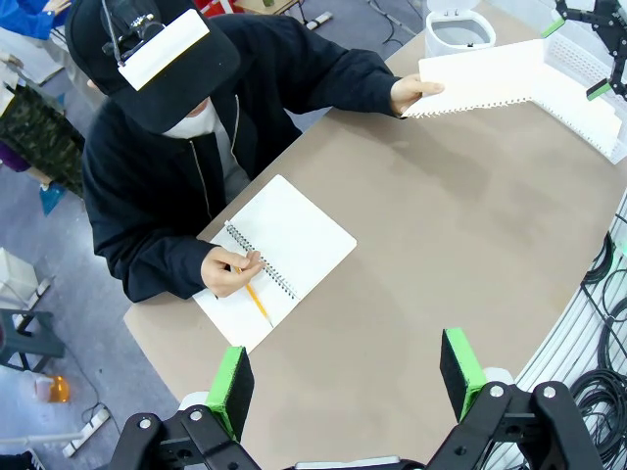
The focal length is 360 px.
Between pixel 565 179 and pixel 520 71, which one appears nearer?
pixel 520 71

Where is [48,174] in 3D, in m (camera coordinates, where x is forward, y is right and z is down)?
(1.557, -1.454, -0.355)

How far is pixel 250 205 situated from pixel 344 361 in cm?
33.6

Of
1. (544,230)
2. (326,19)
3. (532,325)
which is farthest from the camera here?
(326,19)

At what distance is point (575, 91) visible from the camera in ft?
1.992

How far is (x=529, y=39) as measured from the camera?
67.6 centimetres

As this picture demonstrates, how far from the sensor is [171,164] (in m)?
0.644

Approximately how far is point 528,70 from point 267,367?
1.984 feet

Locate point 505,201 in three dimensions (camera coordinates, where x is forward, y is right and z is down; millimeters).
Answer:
(574, 349, -68)

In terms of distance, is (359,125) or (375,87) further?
(359,125)

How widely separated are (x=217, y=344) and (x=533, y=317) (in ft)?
1.802

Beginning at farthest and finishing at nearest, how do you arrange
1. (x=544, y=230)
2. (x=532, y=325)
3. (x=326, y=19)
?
(x=326, y=19), (x=544, y=230), (x=532, y=325)

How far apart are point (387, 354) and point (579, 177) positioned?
0.510 metres

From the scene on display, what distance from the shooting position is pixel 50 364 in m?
1.651

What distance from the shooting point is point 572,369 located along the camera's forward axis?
22.43 inches

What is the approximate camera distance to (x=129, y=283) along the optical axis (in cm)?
60.6

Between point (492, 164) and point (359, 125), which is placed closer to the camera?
point (492, 164)

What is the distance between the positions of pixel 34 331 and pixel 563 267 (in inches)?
100.98

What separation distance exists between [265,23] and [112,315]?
5.517 ft

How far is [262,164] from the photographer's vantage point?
75.4cm

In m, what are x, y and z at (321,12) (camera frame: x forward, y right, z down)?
(2.103, 0.068, -1.565)

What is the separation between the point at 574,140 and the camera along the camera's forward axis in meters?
0.577

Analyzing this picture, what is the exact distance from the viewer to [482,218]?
0.573 m
